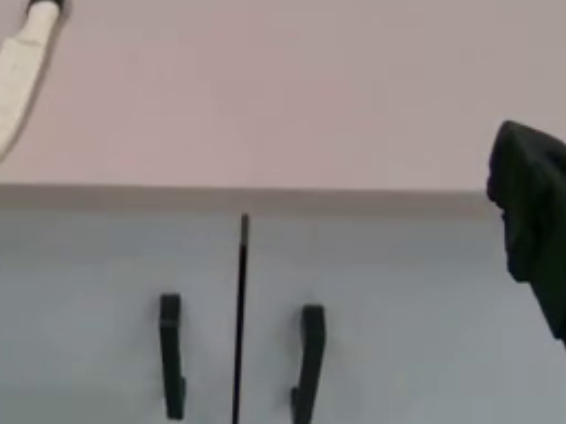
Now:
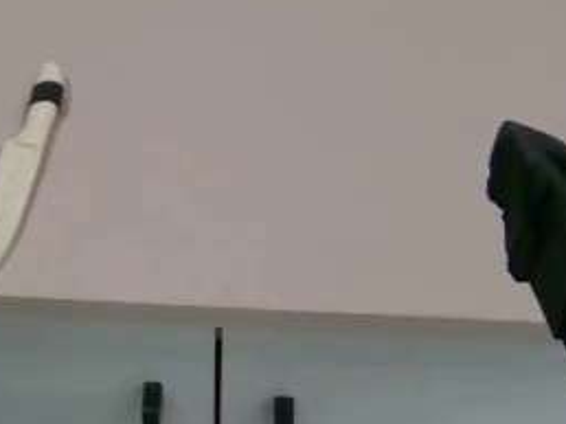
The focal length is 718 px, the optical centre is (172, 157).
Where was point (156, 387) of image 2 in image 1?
[175, 301]
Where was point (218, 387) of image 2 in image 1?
[241, 297]
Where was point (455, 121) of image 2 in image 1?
[483, 11]
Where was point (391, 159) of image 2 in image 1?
[420, 46]
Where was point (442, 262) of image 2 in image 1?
[484, 138]
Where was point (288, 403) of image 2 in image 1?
[318, 313]
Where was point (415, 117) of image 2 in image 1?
[441, 8]
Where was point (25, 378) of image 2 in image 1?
[30, 295]
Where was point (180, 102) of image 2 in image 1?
[190, 0]
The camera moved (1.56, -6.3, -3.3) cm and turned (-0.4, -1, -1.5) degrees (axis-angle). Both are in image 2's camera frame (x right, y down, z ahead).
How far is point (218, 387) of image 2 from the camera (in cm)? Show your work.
Match in image 1: (241, 297)
Lens distortion: small
Without the rotation = (241, 297) rotated by (0.4, 1, 1.5) degrees = (250, 294)
Parallax in y = 294 - 387 = -93 px
Pixels from centre = 294 - 157 = 137 px
Depth = (focal length · move down - pixels from centre · move ahead) / parallax = (718 · (-6.3) - 137 · (-3.3)) / (-93) = (-4523.4 - (-452.1)) / (-93) = -4071.3 / (-93) = 43.8 cm
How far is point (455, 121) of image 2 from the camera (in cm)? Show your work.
Match in image 1: (483, 11)
Lens distortion: small
Without the rotation = (483, 11) rotated by (0.4, 1, 1.5) degrees = (502, 13)
Parallax in y = 13 - 121 = -108 px
Pixels from centre = 13 - 157 = -144 px
Depth = (focal length · move down - pixels from centre · move ahead) / parallax = (718 · (-6.3) - (-144) · (-3.3)) / (-108) = (-4523.4 - 475.2) / (-108) = -4998.6 / (-108) = 46.3 cm
